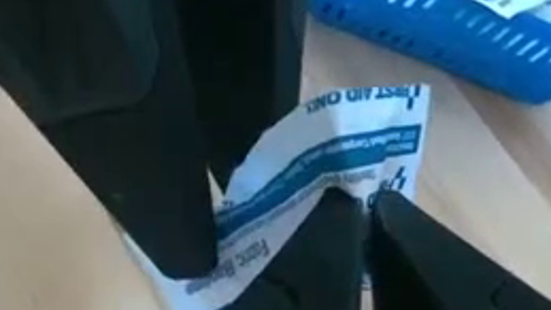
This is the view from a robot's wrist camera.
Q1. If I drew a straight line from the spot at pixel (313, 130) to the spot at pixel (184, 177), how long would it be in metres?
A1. About 0.025 meters, straight-line.

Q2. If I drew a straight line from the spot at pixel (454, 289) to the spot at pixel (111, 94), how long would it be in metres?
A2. About 0.061 meters, straight-line.

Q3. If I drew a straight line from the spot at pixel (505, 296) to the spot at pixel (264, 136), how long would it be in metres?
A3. About 0.057 meters, straight-line.

